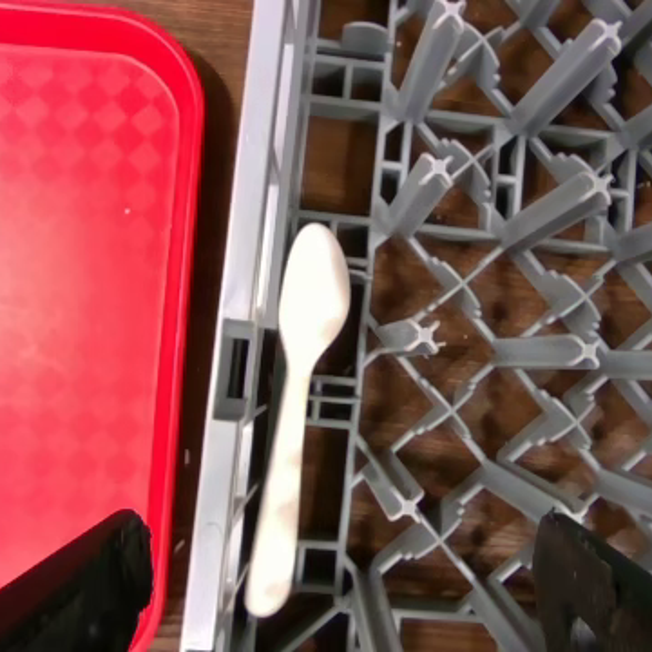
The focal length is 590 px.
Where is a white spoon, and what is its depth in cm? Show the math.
Pixel: (296, 399)
Edge pixels: (257, 617), (328, 228)
Apparent size = √((328 - 257)² + (617 - 228)²) = 395 px
Real size ≈ 15.9 cm
Distance from the camera = focal length × real size / apparent size = 590 × 15.9 / 395 = 23.7 cm
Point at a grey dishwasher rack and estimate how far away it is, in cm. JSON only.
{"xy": [582, 364], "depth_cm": 19.0}
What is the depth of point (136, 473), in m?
0.265
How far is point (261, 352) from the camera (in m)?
0.216
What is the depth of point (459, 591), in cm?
27.0
